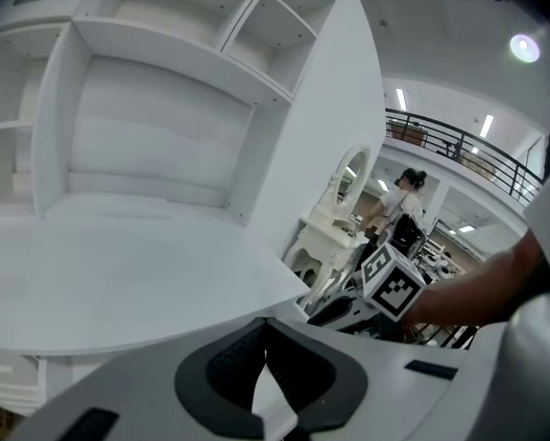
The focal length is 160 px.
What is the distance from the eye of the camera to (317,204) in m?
1.385

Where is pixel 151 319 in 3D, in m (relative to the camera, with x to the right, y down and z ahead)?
(-0.182, 0.143, 0.166)

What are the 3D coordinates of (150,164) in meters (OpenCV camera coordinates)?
(-0.475, -0.232, 0.502)

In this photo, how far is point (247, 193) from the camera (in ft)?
2.166

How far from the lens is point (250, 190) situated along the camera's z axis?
2.119 feet

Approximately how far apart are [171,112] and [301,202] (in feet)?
3.251

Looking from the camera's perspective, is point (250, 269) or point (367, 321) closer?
point (367, 321)

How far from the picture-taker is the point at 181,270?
11.29 inches

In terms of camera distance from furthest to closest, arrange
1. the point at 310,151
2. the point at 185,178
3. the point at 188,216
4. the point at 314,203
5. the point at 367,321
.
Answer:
the point at 314,203, the point at 310,151, the point at 185,178, the point at 188,216, the point at 367,321

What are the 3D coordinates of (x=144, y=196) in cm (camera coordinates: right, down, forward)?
(-50.7, -10.6, 50.6)

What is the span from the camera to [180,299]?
0.223m

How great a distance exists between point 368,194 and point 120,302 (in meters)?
5.838

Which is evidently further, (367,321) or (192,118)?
(192,118)

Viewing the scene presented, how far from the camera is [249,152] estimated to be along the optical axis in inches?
26.39

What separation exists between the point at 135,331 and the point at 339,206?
1749 millimetres

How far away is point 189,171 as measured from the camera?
616 millimetres

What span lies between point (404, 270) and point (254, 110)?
802mm

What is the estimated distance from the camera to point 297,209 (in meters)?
1.238

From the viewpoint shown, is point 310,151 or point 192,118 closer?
point 192,118

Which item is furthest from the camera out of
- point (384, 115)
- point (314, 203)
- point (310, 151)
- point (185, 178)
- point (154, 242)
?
point (384, 115)

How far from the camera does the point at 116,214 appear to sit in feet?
1.109

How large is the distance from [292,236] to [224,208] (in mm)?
746
